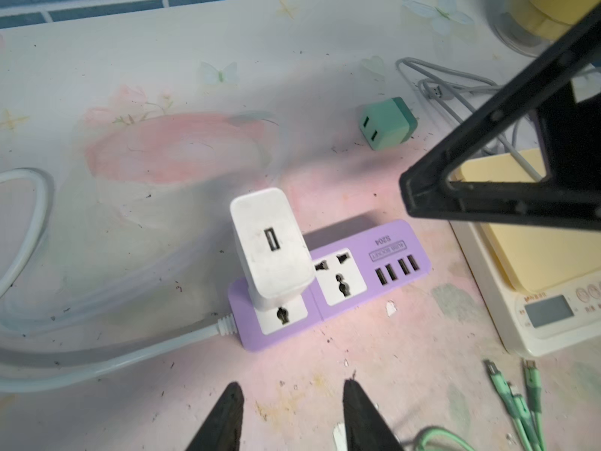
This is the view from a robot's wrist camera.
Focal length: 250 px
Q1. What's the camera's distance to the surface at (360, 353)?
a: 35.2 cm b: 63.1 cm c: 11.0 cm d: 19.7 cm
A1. d

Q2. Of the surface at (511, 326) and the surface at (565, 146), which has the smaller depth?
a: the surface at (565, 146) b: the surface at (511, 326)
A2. a

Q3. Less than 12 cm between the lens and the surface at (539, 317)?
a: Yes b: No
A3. b

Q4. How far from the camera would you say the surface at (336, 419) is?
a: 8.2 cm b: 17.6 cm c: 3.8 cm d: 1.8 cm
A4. b

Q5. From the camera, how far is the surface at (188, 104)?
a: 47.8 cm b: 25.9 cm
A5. b

